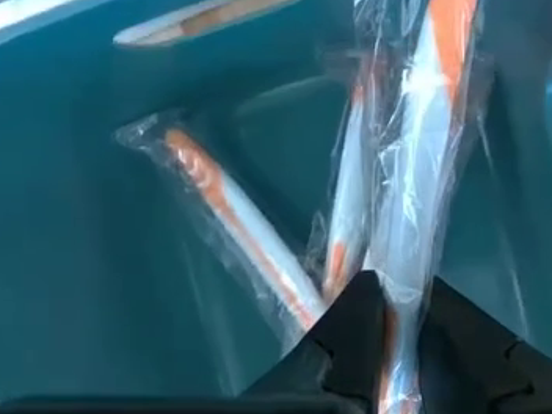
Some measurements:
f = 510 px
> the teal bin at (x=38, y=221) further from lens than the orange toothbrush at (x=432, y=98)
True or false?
True.
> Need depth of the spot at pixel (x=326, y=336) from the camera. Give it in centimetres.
It's about 7.4 centimetres away.
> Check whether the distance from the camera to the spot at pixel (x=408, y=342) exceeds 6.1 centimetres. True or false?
True.
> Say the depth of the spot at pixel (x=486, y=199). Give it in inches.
It's roughly 6.1 inches from the lens.
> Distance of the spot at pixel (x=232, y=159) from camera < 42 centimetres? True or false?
True.
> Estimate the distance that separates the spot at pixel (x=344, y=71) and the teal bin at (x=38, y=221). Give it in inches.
Best guess: 3.9 inches.
